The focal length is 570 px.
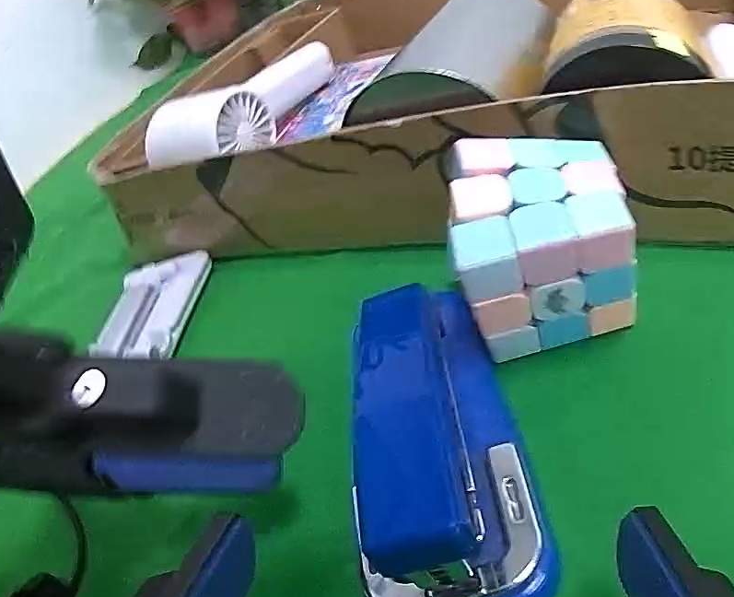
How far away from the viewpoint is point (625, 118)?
0.612 feet

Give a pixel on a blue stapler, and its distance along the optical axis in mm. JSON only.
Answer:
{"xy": [447, 461], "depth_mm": 139}

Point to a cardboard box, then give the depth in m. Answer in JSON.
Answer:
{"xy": [728, 166], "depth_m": 0.181}

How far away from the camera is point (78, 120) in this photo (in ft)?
3.14

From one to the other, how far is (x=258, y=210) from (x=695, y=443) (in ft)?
0.78

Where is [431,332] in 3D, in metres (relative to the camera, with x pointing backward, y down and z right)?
(-0.185, 0.011, 0.021)

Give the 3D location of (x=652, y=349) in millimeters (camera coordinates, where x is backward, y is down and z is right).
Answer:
(-193, 17, 107)

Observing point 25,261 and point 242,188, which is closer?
point 242,188

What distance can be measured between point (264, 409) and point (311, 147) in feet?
0.50

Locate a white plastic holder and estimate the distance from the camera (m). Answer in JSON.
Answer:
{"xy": [157, 304], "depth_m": 0.325}

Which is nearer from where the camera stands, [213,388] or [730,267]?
[213,388]

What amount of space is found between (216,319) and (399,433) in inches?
7.13

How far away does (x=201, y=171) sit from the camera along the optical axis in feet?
0.96

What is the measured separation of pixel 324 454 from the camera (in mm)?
216

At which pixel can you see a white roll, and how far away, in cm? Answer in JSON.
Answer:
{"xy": [249, 111], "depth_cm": 34.2}

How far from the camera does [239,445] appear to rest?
0.13 meters

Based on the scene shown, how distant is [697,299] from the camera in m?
0.20

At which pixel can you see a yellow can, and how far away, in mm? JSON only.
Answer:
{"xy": [617, 28], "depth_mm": 207}

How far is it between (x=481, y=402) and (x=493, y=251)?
0.05 meters

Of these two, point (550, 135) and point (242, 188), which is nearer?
point (550, 135)

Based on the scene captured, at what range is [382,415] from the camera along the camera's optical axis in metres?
0.16

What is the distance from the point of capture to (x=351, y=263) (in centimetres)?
29.4

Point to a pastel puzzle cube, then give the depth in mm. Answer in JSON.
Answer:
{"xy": [543, 249], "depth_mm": 176}
